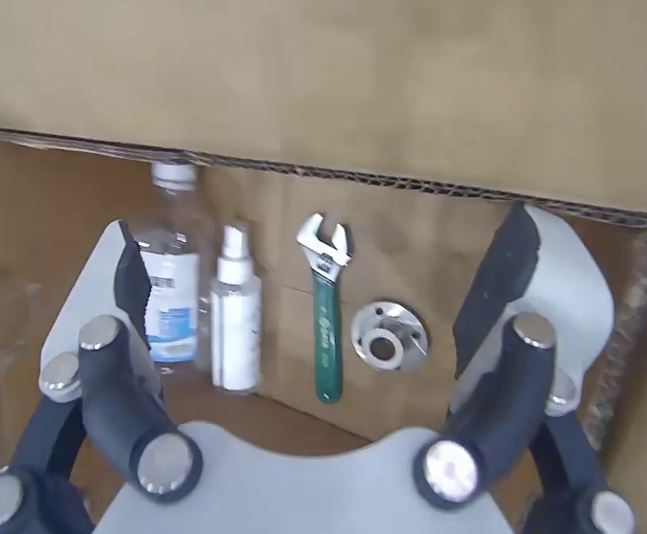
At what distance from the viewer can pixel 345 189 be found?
0.874ft

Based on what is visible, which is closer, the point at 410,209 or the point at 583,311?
the point at 583,311

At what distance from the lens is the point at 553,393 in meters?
0.08

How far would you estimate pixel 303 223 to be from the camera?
0.29 m

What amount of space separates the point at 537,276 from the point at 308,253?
0.21 meters

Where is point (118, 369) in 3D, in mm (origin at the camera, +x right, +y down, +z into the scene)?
(-40, 20, 75)

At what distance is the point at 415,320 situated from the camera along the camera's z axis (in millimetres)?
276

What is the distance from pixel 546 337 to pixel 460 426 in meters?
0.02

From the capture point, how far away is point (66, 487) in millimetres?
76

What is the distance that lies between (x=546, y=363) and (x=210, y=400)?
12.40 inches

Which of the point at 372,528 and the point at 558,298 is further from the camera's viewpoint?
the point at 558,298

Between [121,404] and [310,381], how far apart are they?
0.27 meters

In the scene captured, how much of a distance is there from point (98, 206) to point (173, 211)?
0.05 metres

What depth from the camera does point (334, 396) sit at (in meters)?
0.32

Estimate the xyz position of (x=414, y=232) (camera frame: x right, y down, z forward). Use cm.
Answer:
(6.1, -2.4, 25.7)

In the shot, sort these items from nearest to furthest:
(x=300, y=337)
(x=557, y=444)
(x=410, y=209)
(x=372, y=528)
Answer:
(x=372, y=528)
(x=557, y=444)
(x=410, y=209)
(x=300, y=337)

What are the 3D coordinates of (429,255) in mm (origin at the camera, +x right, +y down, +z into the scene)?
(71, -8, 258)

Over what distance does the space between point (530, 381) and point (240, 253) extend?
0.792 feet

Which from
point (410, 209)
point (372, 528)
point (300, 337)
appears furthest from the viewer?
point (300, 337)

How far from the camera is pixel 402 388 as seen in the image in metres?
0.30

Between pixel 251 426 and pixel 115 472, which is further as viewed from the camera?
pixel 251 426

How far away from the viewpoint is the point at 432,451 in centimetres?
6.2

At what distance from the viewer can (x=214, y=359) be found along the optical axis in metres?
0.33
